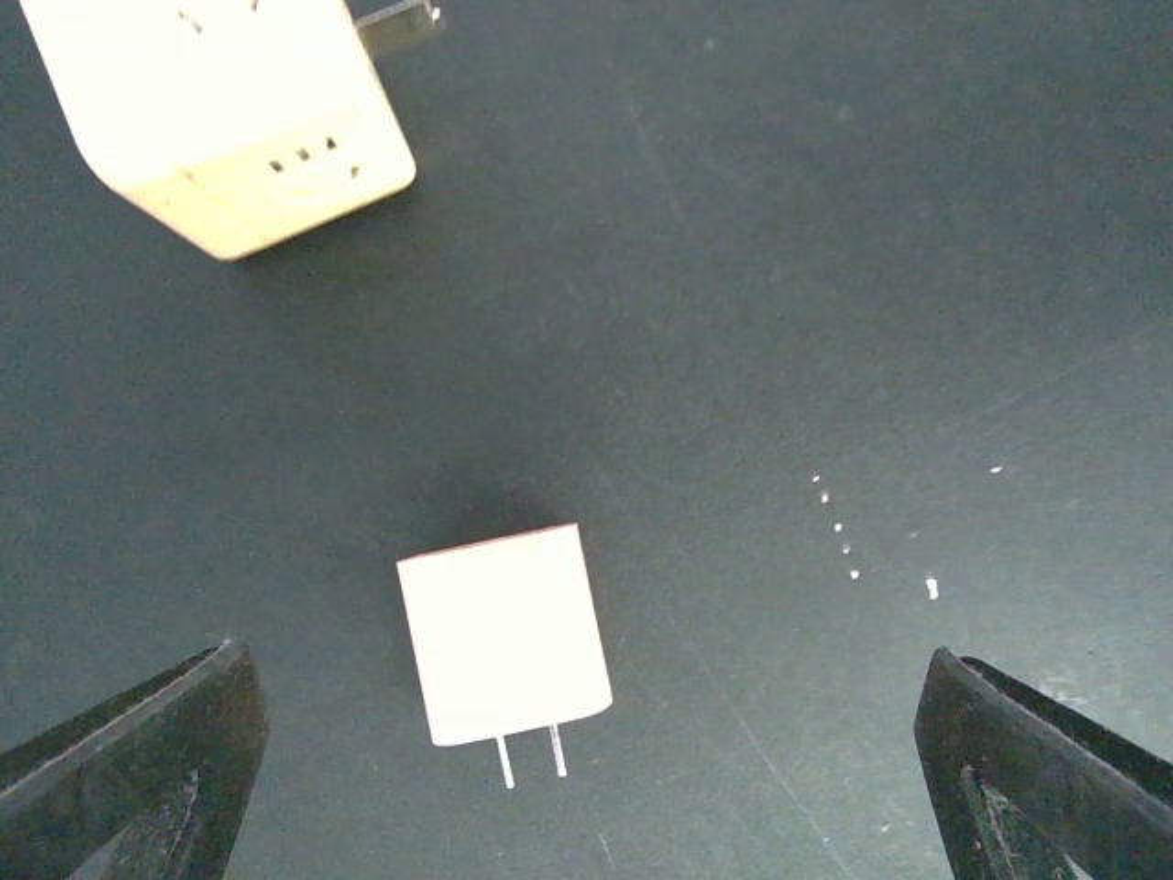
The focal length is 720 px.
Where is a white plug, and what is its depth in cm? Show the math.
Position in the image: (504, 633)
Opposite edges: (420, 680), (600, 643)
Size in pixels = √((600 − 420)² + (680 − 643)²) = 184 px
Physical size ≈ 4.0 cm
Distance = focal length × physical size ÷ size in pixels = 720 × 4.0 ÷ 184 = 15.7 cm
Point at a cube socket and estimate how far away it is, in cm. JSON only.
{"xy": [220, 110], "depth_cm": 13.9}
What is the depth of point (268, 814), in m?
0.182
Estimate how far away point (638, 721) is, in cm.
18.3
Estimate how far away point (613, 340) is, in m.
0.191
